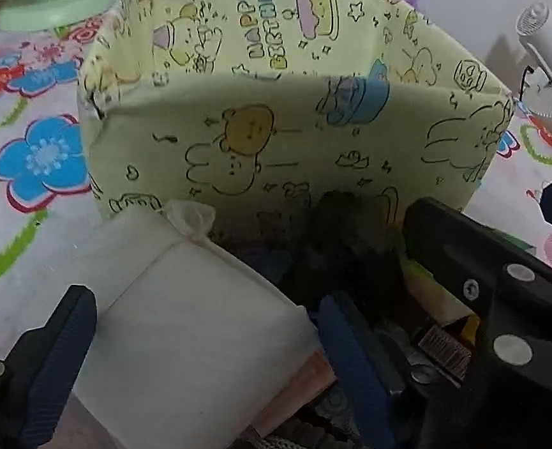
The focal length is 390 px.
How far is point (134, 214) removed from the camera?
140mm

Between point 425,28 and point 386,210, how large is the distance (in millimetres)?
124

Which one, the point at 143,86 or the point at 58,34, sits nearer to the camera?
the point at 143,86

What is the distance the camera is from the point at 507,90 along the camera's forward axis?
0.535 ft

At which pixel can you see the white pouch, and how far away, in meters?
(194, 357), 0.105 meters

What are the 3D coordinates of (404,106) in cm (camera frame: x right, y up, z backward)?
(5.3, 4.5, -14.8)

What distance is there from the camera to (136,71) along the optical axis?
197 millimetres

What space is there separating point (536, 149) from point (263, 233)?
31.4 centimetres

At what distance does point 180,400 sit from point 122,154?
94mm

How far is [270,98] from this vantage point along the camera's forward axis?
0.135 metres

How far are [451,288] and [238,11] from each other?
228 mm

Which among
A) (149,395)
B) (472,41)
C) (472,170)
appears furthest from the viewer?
(472,41)

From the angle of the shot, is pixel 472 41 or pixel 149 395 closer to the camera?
pixel 149 395

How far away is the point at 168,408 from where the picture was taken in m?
0.098

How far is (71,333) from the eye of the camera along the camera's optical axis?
0.284 feet

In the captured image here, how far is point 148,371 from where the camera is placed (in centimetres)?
10.2

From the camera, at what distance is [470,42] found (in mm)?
718

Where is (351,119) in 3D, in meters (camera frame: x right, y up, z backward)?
(0.031, 0.040, -0.148)
